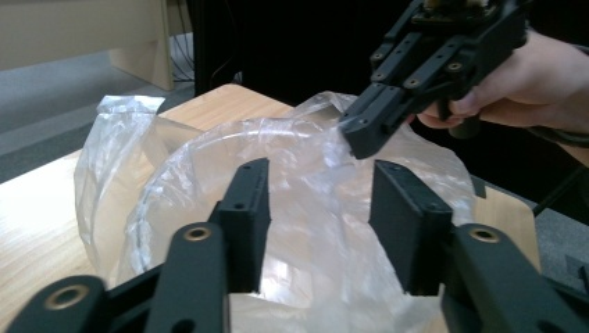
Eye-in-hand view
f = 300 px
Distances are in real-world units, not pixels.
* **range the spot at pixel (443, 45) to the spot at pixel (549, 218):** 179.9 cm
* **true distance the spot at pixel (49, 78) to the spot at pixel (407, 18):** 231.9 cm
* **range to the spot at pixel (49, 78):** 184.0 cm
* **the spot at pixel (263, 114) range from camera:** 57.0 cm
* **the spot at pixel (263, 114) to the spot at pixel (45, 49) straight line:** 135.7 cm
